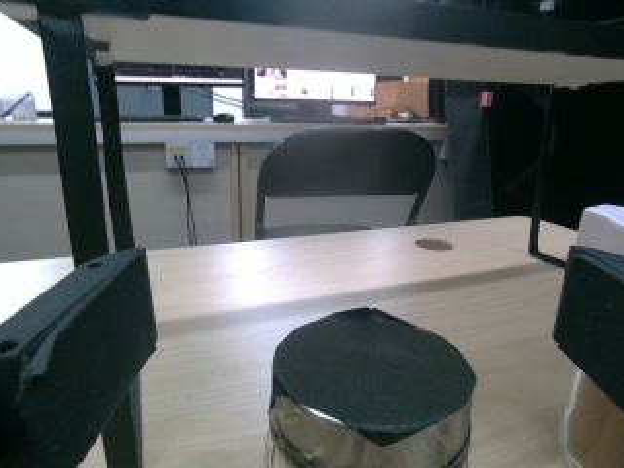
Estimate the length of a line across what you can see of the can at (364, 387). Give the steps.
True size ≈ 5.1 cm
Edges: (272, 387), (474, 387)
Size in the image = 474 − 272 = 202 px
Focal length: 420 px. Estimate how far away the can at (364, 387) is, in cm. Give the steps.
Depth = focal length × true size / size in the image = 420 × 5.1 / 202 = 10.6 cm
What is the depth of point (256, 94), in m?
1.77
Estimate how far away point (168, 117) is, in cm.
158.4
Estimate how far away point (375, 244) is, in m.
0.55
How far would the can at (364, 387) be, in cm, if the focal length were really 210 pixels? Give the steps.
Depth = focal length × true size / size in the image = 210 × 5.1 / 202 = 5.3 cm
